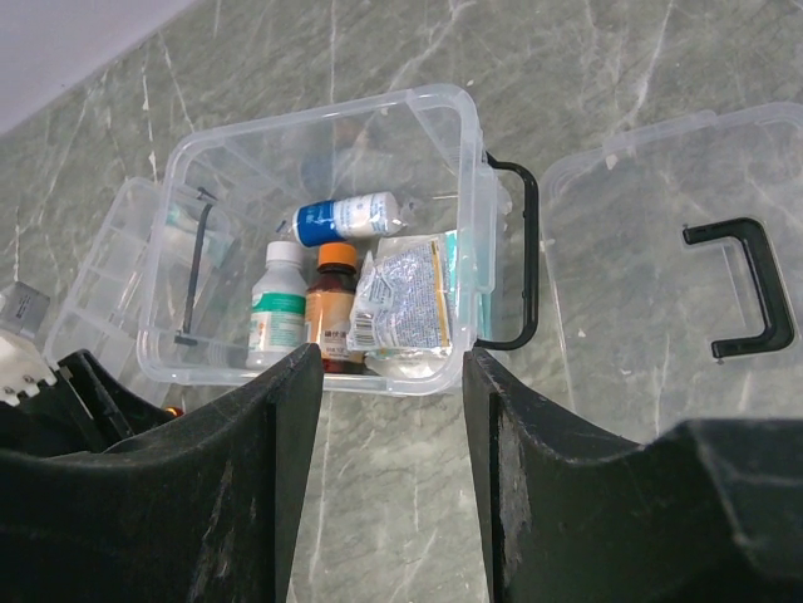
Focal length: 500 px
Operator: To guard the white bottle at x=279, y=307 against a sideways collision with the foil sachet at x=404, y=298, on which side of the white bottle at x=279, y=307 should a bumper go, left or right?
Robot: right
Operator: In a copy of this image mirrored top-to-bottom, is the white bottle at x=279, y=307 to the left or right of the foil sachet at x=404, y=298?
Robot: left
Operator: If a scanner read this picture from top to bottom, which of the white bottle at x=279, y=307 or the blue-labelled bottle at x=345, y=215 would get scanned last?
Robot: the white bottle
